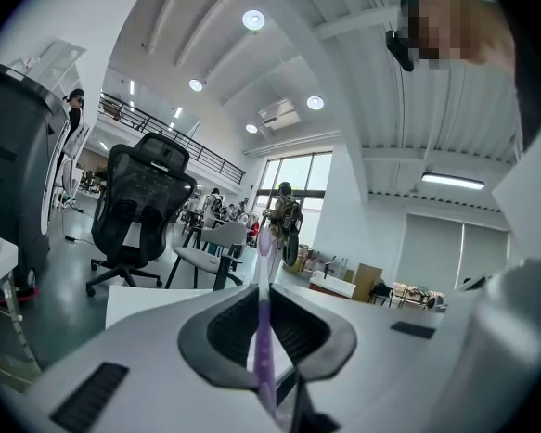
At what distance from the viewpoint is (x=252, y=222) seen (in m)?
5.490

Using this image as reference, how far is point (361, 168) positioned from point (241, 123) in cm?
579.2

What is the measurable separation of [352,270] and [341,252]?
550 mm

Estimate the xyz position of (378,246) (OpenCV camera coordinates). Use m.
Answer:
(2.742, 0.753, 3.064)

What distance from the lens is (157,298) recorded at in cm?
31.8

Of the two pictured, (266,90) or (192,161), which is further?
(192,161)

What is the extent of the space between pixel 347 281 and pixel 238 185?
19.475ft

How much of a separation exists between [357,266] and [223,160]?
6458 mm

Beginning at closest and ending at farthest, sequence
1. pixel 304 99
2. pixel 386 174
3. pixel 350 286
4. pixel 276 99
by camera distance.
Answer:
pixel 350 286, pixel 386 174, pixel 304 99, pixel 276 99

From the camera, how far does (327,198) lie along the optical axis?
418.9 centimetres

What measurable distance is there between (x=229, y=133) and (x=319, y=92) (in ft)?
13.922

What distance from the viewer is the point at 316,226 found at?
439.9 centimetres

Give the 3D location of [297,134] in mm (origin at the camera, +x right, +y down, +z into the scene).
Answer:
(1066, -3166, 4952)

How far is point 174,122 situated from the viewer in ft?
13.567

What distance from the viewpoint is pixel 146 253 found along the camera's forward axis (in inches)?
26.61

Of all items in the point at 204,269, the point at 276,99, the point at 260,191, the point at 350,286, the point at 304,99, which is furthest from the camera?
the point at 260,191

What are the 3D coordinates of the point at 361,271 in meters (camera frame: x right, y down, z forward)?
(2.325, 1.391, 3.118)

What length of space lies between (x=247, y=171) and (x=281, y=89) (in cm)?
403.6

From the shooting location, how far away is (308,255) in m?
3.817

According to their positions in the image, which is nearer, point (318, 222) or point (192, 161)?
point (318, 222)

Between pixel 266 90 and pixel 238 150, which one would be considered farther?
pixel 238 150

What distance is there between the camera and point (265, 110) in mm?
4497

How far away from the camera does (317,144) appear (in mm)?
4747
